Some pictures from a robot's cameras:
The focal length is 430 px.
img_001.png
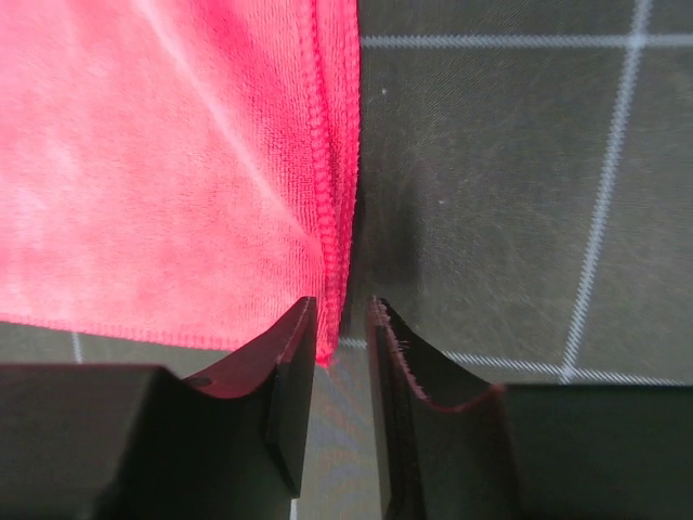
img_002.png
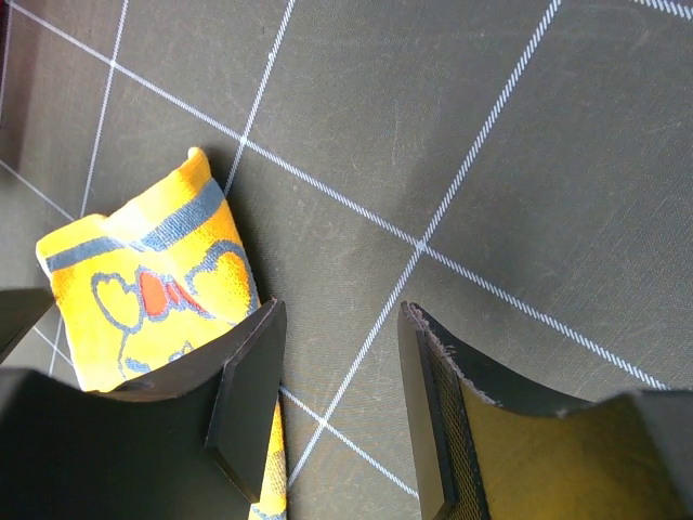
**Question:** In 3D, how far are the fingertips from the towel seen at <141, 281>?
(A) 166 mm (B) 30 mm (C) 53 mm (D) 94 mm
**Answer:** (A) 166 mm

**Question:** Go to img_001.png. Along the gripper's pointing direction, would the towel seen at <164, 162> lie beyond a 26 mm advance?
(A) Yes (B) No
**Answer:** (A) Yes

